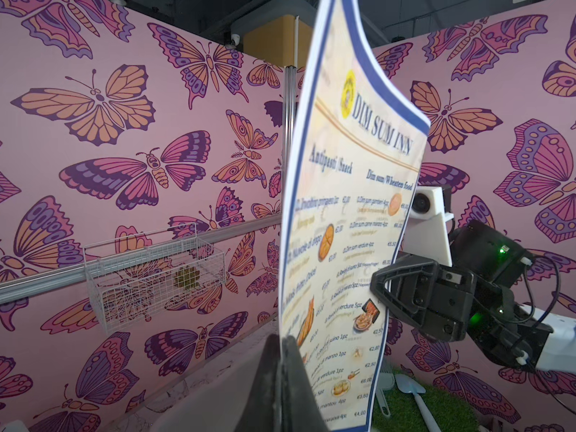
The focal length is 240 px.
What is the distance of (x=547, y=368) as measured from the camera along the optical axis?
29.7 cm

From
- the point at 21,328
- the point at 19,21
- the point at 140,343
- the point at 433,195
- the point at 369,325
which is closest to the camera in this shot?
the point at 369,325

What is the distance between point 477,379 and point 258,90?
1.03m

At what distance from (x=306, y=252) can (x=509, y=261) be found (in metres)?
0.29

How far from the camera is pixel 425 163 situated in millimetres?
672

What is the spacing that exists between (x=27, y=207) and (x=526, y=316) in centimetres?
82.1

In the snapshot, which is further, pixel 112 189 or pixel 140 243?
pixel 140 243

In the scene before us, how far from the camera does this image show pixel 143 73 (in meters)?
0.58

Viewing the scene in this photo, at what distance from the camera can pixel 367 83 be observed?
118 mm

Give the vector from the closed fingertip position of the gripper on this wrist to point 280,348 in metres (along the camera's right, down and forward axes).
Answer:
(0.000, -0.007, -0.014)

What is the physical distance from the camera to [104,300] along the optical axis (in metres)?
0.58

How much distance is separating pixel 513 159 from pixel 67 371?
3.635 feet

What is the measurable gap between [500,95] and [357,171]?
648 mm

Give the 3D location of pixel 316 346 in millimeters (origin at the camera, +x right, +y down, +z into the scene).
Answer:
(19, 83, 167)

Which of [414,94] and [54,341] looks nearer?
[54,341]

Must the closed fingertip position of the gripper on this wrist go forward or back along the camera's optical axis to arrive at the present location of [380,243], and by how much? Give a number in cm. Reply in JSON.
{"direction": "forward", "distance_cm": 11.1}

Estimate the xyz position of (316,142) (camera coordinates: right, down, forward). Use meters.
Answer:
(0.011, -0.028, 0.098)

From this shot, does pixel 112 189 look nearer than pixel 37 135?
No

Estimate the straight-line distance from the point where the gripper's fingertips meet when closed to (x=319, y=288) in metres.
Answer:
0.05

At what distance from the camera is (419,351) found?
746 millimetres

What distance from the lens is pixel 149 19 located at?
0.57 m

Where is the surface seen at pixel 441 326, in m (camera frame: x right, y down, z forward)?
(0.146, 0.099, 0.237)

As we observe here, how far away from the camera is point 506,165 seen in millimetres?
564

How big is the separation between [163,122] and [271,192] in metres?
0.44

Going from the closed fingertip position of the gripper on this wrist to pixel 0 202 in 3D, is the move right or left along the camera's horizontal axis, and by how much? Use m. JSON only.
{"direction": "left", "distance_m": 0.528}

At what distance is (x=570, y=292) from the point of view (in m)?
0.53

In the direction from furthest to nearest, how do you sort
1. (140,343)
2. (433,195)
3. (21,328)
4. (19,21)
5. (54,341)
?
(140,343), (54,341), (21,328), (19,21), (433,195)
